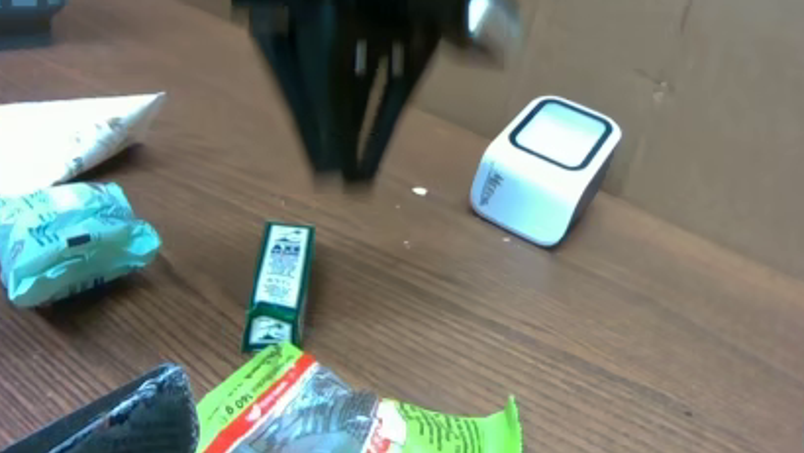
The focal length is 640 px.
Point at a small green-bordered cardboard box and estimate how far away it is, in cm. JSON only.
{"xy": [283, 265], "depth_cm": 37.2}
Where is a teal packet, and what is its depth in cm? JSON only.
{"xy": [65, 230], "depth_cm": 31.6}
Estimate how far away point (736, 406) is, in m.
0.41
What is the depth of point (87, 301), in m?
0.34
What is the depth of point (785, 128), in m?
0.57
